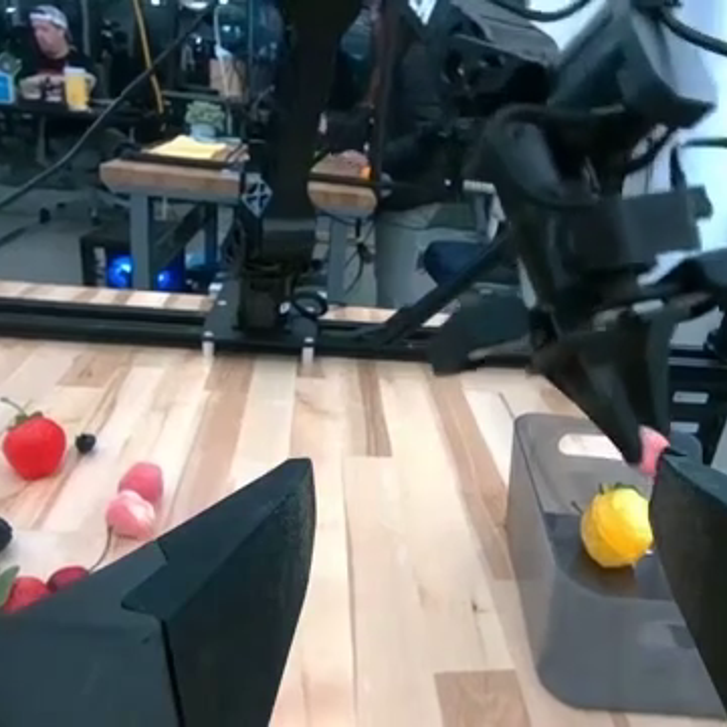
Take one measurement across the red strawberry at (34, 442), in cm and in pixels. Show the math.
True size ≈ 4.9 cm
Opposite edges: (34, 412), (34, 479)
Size in the image = 479 - 412 = 67 px
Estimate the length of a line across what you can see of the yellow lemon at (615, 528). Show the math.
True size ≈ 5.6 cm
Opposite edges: (615, 485), (615, 566)
Size in the image = 566 - 485 = 81 px
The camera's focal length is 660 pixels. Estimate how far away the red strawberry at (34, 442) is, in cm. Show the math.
Depth = focal length × true size / size in the image = 660 × 4.9 / 67 = 48.3 cm
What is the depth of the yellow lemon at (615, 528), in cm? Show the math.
Depth = focal length × true size / size in the image = 660 × 5.6 / 81 = 45.6 cm
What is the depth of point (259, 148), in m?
0.645
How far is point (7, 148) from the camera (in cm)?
392.1
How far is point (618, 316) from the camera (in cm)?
35.2
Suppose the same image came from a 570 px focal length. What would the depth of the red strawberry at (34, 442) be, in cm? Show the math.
Depth = focal length × true size / size in the image = 570 × 4.9 / 67 = 41.7 cm
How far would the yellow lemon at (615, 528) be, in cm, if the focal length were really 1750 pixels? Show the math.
Depth = focal length × true size / size in the image = 1750 × 5.6 / 81 = 121.0 cm
